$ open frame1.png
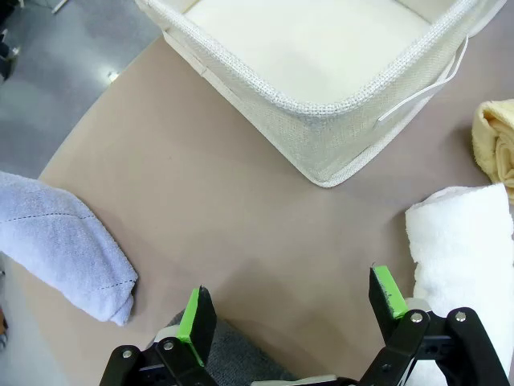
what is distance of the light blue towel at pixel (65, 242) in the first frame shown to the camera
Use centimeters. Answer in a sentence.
I'd say 22.9 cm.

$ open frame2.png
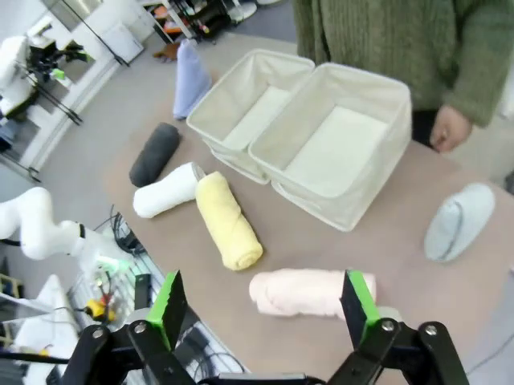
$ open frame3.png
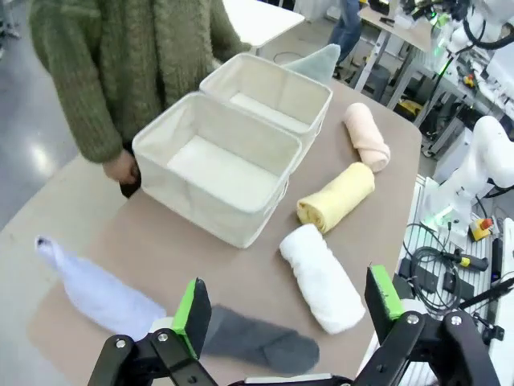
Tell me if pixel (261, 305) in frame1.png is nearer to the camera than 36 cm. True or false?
true

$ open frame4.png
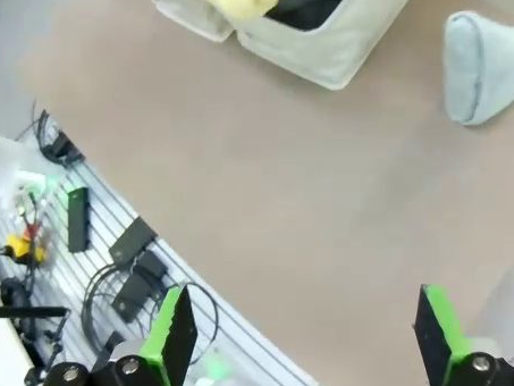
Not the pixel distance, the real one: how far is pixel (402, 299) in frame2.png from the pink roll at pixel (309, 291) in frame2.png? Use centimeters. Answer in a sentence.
I'd say 17.7 cm.

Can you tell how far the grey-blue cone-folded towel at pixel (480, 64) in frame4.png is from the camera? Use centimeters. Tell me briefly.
Looks like 36.7 cm.

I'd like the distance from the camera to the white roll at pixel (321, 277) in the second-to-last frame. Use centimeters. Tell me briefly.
Around 50.0 cm.

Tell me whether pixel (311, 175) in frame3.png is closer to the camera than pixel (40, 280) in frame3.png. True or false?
true

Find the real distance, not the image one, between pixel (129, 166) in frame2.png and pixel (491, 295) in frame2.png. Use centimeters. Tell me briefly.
Roughly 107.0 cm.

